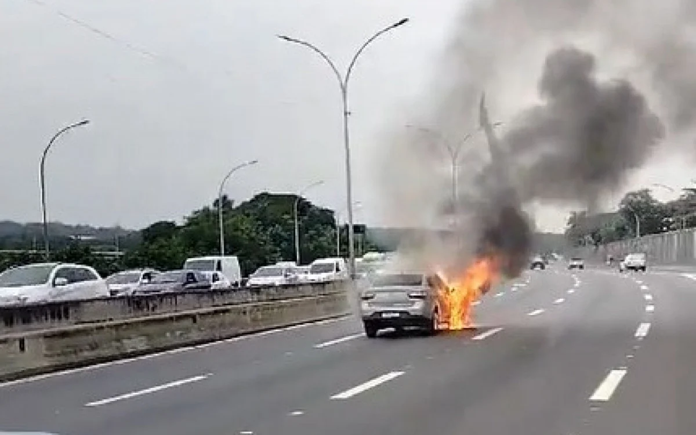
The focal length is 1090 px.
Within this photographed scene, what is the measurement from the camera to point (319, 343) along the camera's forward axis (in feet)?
79.3

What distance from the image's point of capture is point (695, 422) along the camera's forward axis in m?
11.5

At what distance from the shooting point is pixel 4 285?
1161 inches

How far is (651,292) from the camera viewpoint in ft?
150

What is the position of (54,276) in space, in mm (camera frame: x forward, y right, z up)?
(29469, -7920, -1587)

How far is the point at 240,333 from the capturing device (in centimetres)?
2814

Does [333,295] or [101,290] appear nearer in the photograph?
[101,290]

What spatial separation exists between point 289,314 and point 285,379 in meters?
15.6

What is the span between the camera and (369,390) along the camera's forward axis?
14.8m

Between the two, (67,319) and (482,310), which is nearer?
(67,319)

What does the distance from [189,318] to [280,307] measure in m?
6.40

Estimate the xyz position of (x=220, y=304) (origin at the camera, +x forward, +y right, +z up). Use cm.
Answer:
(3228, -376, -256)

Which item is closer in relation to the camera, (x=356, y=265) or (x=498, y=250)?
(x=498, y=250)

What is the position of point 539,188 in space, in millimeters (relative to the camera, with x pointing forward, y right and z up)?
(29844, 5218, 800)

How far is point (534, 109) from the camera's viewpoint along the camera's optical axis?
29672mm

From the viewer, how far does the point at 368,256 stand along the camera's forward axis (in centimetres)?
4575

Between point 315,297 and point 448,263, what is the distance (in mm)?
6634

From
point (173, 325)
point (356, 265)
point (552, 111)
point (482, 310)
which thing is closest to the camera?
point (173, 325)

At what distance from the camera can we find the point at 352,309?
38.2m

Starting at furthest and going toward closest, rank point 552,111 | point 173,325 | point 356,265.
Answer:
point 356,265 → point 552,111 → point 173,325

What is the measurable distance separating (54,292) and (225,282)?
1658 cm

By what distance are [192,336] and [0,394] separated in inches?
385

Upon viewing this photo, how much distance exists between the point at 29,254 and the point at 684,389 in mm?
47725
